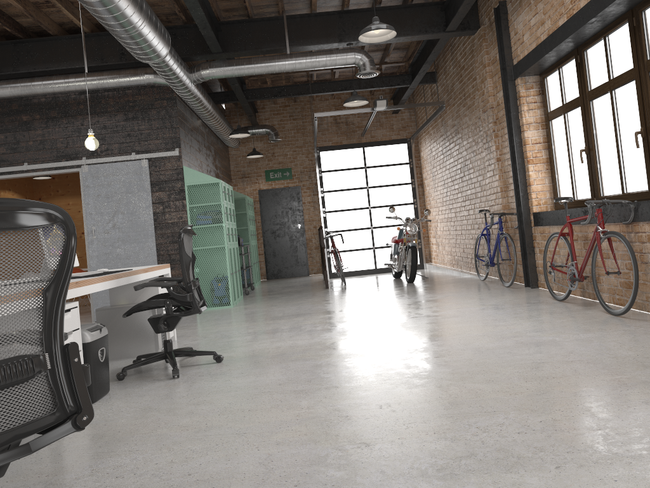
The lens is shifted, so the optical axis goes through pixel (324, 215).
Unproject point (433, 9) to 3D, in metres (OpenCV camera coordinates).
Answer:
(1.55, -2.94, 8.02)

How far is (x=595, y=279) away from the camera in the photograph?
493 centimetres

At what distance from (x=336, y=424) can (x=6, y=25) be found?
7.27m

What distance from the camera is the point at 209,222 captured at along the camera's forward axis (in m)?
8.07

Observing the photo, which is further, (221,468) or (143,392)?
(143,392)

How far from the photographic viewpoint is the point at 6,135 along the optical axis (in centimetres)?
806

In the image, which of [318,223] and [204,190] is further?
[318,223]

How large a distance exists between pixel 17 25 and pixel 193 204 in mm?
3404

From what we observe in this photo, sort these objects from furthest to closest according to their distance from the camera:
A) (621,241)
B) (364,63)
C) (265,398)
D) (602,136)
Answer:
1. (364,63)
2. (602,136)
3. (621,241)
4. (265,398)

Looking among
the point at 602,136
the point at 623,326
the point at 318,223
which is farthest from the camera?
the point at 318,223

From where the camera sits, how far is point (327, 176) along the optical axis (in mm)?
13196

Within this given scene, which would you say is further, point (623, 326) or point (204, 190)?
point (204, 190)

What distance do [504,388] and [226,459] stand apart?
1493 mm

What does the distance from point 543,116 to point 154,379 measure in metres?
5.32

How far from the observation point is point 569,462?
2.02 meters

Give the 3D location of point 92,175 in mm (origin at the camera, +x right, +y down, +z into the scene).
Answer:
(-3316, -568, 8035)

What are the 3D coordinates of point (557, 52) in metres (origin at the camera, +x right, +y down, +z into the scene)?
(2.45, -1.71, 5.92)

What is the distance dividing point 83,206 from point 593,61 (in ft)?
22.1

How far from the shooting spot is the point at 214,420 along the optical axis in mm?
2915

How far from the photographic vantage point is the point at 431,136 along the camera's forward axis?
11.8 metres

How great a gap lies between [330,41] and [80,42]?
3.52m

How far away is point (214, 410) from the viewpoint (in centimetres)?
311

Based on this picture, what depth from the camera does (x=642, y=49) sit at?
4730 millimetres
